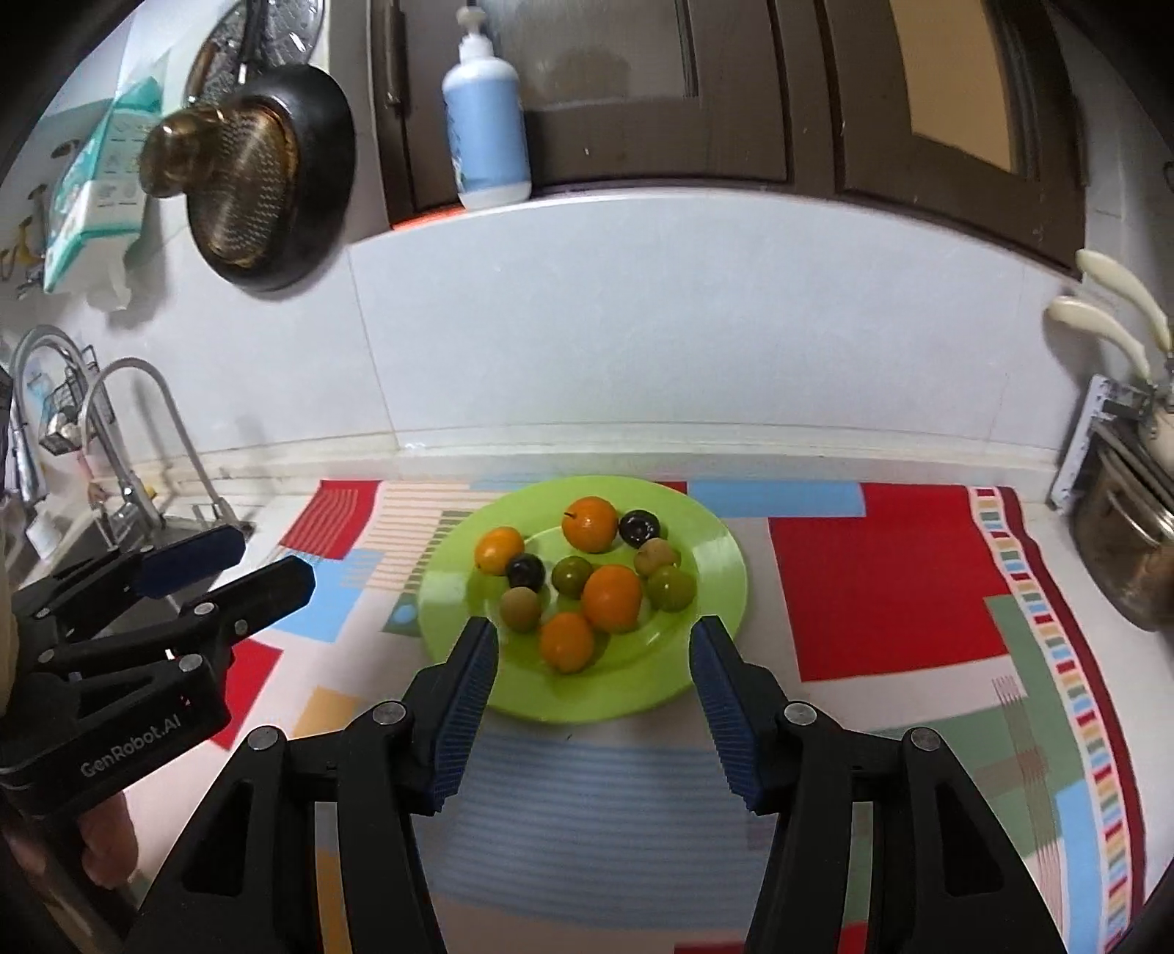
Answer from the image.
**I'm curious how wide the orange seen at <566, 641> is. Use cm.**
My estimate is 3.1 centimeters.

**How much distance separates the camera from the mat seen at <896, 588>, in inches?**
I'd estimate 10.7 inches.

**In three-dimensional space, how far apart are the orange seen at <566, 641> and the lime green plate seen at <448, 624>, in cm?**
It's about 8.4 centimeters.

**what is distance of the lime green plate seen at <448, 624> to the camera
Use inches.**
Around 10.7 inches.

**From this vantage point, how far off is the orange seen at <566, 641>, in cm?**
23.9 centimeters.

